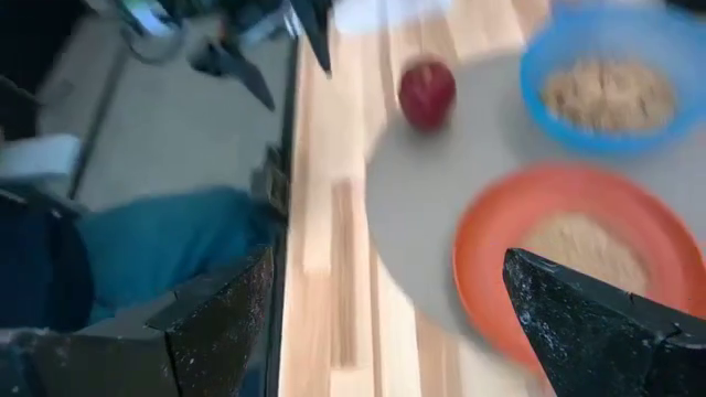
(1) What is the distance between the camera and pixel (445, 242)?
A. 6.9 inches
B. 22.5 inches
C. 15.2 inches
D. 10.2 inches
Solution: C
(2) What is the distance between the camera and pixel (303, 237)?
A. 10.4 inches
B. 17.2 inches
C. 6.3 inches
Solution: B
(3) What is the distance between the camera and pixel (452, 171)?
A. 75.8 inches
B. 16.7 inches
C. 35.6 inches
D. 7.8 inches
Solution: B
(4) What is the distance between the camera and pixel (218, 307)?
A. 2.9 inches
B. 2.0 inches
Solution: A
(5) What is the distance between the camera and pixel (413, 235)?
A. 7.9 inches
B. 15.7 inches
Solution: B
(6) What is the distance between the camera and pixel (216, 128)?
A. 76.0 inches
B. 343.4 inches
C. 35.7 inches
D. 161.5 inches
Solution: A
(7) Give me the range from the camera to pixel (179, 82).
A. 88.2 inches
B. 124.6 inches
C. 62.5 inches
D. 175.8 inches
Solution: A
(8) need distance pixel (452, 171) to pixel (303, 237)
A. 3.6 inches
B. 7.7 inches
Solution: B
